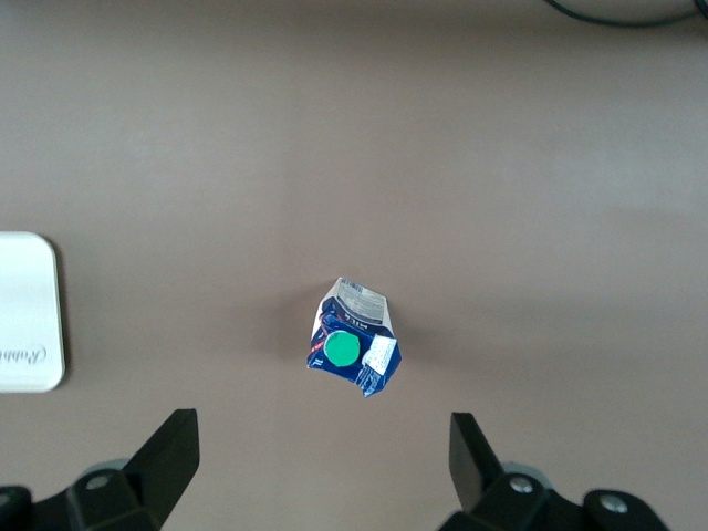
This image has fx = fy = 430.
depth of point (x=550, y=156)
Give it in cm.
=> ~56.6 centimetres.
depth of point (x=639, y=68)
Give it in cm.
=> ~55.4 centimetres.
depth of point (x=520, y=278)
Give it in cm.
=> ~58.6 centimetres.
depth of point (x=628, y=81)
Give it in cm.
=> ~55.5 centimetres.
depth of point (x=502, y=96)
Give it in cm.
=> ~55.6 centimetres.
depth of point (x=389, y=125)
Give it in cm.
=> ~56.0 centimetres.
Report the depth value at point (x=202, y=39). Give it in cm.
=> ~54.5 centimetres.
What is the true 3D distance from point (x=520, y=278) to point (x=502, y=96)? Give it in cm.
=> ~24.2 centimetres.
